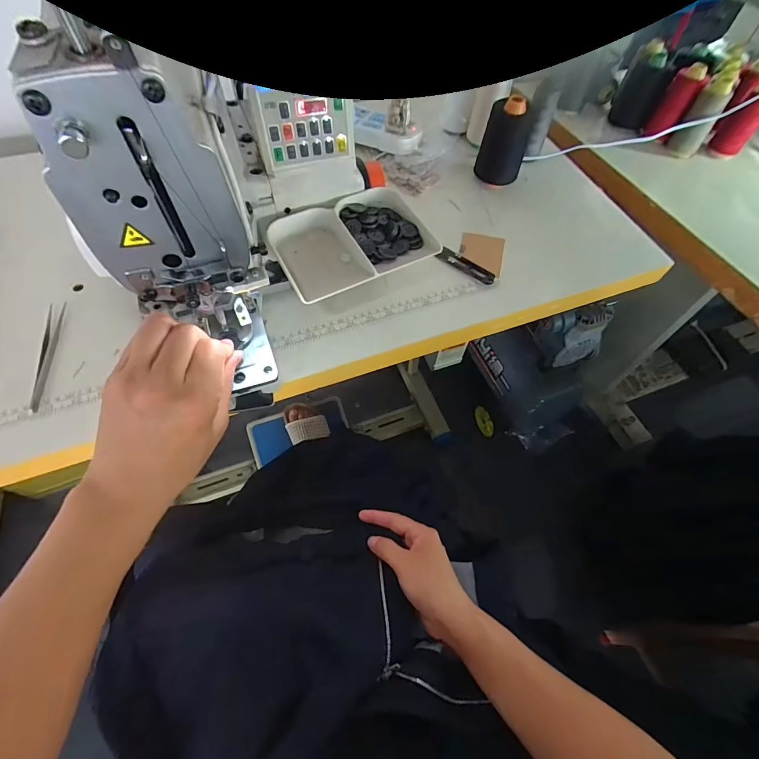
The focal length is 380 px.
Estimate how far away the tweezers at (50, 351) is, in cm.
42.1
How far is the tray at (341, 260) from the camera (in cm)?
41.0
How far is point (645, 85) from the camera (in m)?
0.673
